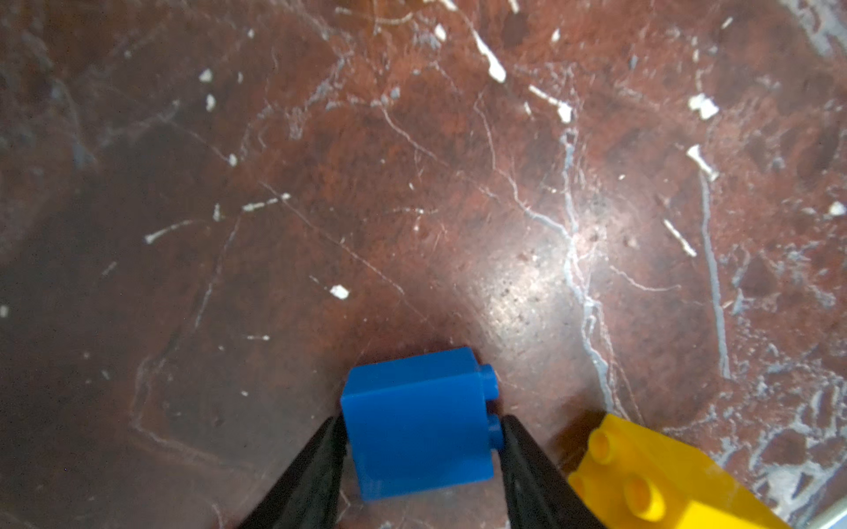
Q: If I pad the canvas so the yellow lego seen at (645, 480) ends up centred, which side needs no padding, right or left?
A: Left.
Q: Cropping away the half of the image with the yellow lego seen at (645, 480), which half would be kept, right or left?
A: Left.
